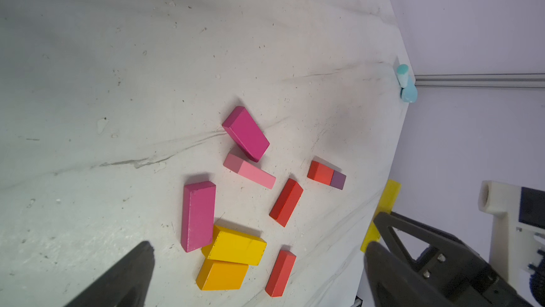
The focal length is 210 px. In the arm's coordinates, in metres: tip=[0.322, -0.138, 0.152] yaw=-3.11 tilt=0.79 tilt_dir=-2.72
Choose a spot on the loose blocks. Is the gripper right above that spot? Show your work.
Loose blocks: pixel (198, 215)
Going straight down, the gripper lands at: (159, 171)
Offset right in the picture ≈ 0.028 m
Offset up in the picture ≈ -0.046 m
Picture right, in the arm's axes = (cos(yaw), sin(yaw)) = (cos(-3.11), sin(-3.11)) = (-1.000, -0.032)
Picture up, in the arm's axes = (-sin(yaw), cos(yaw)) = (0.032, -1.000)
Move = offset right * picture right + offset up * picture up = 0.028 * (-1.000, -0.032) + (-0.046) * (0.032, -1.000) = (-0.029, 0.045) m
Goal = tip + move = (0.322, -0.138) + (-0.029, 0.045) = (0.293, -0.093) m
Length of the move = sqrt((-0.029)^2 + 0.045^2) = 0.054 m
Lined up (within 0.02 m)? 0.054 >= 0.02, so no
